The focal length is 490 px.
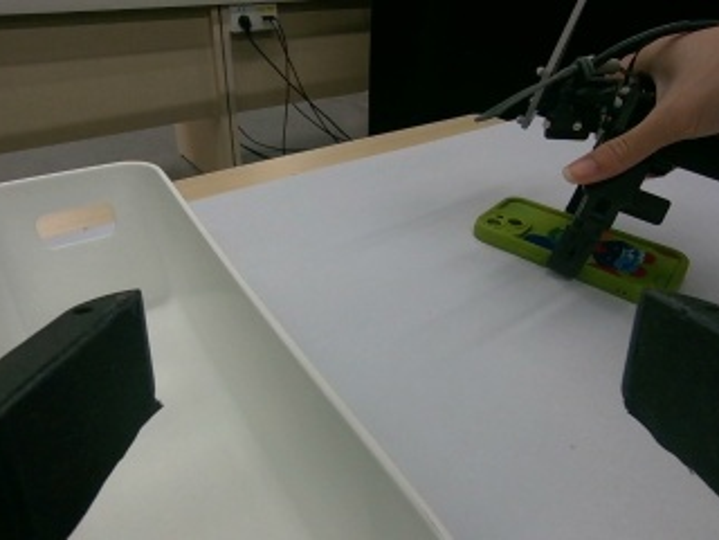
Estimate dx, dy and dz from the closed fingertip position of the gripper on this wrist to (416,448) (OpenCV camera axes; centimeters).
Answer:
(2.1, 7.9, 12.3)

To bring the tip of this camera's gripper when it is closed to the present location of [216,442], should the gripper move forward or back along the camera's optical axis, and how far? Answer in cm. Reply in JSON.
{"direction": "forward", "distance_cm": 11.9}

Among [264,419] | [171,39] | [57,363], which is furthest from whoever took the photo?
[171,39]

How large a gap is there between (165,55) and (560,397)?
1.630 m

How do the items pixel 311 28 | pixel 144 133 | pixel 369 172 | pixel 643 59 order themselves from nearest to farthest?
pixel 643 59, pixel 369 172, pixel 311 28, pixel 144 133

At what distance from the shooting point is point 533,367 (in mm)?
288

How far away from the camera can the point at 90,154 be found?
223.7cm

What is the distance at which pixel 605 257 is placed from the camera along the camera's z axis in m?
0.373

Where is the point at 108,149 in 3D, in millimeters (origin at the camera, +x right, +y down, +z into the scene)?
(-1195, -574, 2285)

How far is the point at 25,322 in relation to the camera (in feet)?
0.894

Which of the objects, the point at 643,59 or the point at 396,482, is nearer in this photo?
the point at 396,482

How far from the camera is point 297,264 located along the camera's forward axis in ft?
1.202

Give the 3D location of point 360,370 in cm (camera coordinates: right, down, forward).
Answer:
(0.1, 5.7, 27.9)

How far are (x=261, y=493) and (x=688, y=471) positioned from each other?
20.1 cm

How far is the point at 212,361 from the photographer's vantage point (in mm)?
268

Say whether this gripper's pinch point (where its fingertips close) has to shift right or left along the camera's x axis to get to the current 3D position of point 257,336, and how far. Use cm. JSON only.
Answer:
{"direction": "left", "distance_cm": 4.6}

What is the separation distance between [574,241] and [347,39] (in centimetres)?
172.6

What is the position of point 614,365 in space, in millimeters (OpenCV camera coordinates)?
(152, 57, 293)

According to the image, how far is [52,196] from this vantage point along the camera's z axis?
26.3 cm

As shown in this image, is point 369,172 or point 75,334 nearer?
point 75,334

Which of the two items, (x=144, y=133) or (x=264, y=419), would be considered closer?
(x=264, y=419)

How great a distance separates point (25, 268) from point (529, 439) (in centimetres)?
28.8

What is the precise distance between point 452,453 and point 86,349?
201 millimetres

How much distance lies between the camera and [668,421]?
0.271ft

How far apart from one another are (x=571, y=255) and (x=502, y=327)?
0.078 meters

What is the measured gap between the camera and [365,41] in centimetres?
187.6

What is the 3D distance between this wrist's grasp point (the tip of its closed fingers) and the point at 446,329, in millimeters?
206
